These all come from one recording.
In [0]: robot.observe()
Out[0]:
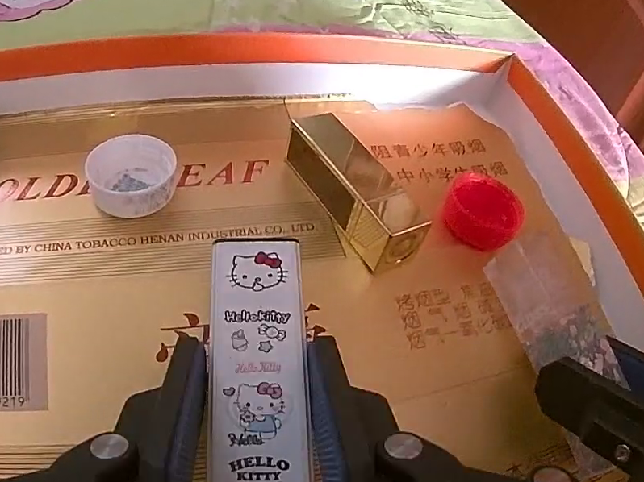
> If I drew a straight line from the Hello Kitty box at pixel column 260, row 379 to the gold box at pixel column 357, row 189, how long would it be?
6.7 cm
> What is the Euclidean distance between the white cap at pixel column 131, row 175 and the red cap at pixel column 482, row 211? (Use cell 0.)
12.5 cm
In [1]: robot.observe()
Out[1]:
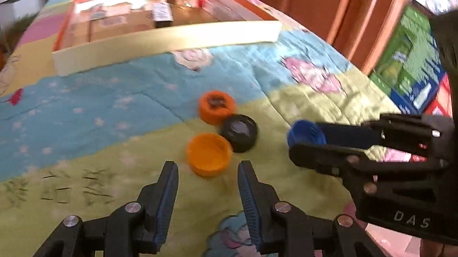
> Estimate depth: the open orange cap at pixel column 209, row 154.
14.6 cm
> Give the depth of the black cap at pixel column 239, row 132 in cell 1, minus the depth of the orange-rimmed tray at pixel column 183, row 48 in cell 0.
-2.6 cm
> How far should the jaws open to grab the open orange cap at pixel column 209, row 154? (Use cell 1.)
3.2 cm
